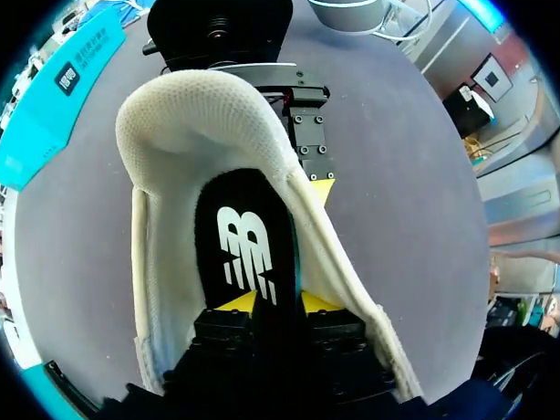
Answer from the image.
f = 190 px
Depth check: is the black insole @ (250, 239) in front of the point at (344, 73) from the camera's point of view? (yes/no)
Yes
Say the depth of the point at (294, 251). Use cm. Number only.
10.1
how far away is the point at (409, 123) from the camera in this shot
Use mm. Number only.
190
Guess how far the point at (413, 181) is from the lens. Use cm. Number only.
17.0
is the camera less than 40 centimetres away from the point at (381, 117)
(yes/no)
Yes
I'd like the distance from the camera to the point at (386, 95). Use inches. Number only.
7.7
